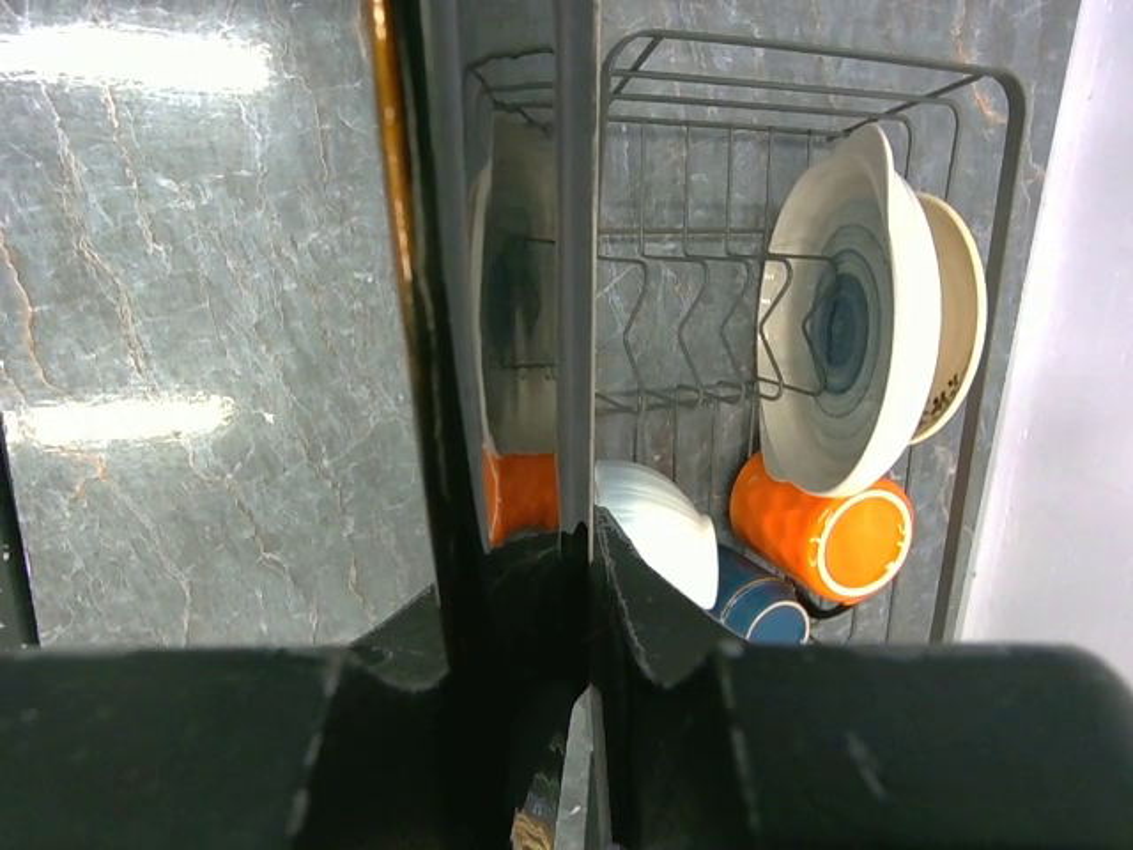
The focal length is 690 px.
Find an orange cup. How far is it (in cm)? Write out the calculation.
Position in the image: (843, 548)
Opposite edges: (729, 514), (908, 549)
Size in the image = sqrt((908 - 729)**2 + (549 - 514)**2) = 182 px
Actual size ~ 11.3 cm
Distance = focal length * actual size / size in the image = 690 * 11.3 / 182 = 42.8 cm
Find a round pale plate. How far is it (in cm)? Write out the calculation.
Position in the image: (958, 255)
Opposite edges: (948, 421), (953, 210)
Size in the image = sqrt((953 - 948)**2 + (421 - 210)**2) = 211 px
Actual size ~ 11.2 cm
Distance = focal length * actual size / size in the image = 690 * 11.2 / 211 = 36.6 cm
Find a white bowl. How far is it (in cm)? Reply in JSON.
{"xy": [662, 523], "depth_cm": 36.4}
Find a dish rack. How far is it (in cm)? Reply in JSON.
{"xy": [714, 119], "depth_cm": 43.5}
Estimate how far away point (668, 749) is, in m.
0.05
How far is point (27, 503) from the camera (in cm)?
35.6
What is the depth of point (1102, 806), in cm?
3.0
